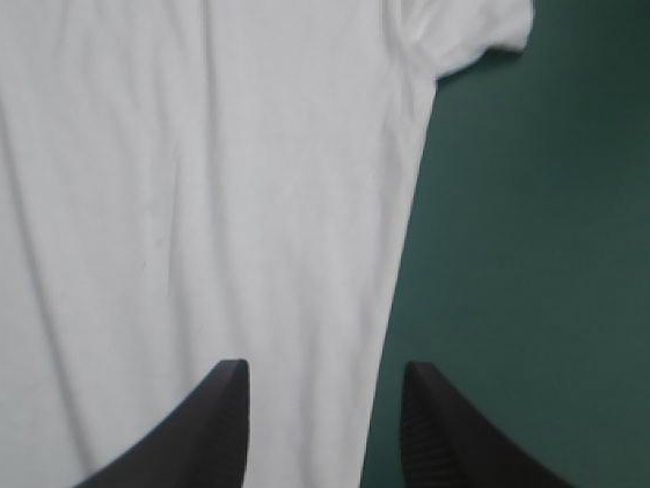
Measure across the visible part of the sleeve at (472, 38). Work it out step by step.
Real span ≈ 7.7 cm
Edge pixels: (402, 38), (526, 38)
Span in pixels = 526 − 402 = 124 px
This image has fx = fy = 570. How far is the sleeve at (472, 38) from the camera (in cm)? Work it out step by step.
Distance from the camera = focal length × real span ÷ span in pixels = 570 × 7.7 ÷ 124 = 35.4 cm
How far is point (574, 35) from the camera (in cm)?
36.1
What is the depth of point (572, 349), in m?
0.30
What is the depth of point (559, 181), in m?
0.33
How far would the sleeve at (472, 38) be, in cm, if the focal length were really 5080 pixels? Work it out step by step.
Distance from the camera = focal length × real span ÷ span in pixels = 5080 × 7.7 ÷ 124 = 315.5 cm
